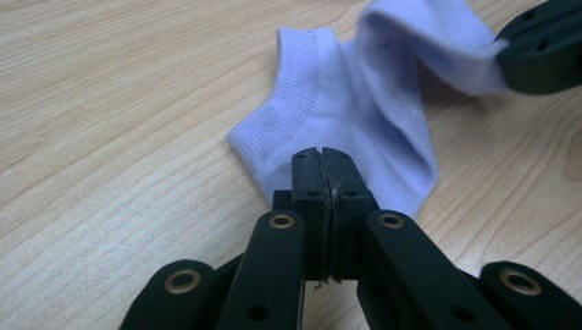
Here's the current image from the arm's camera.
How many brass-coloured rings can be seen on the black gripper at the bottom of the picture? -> There are four brass-coloured rings on it.
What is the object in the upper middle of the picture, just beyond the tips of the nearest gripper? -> A pale lavender-blue sock
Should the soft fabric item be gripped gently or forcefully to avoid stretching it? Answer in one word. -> Gently
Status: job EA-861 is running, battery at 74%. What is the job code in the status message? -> The job code is EA-861.
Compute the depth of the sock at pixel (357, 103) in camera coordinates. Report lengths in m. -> Around 0.115 metres.
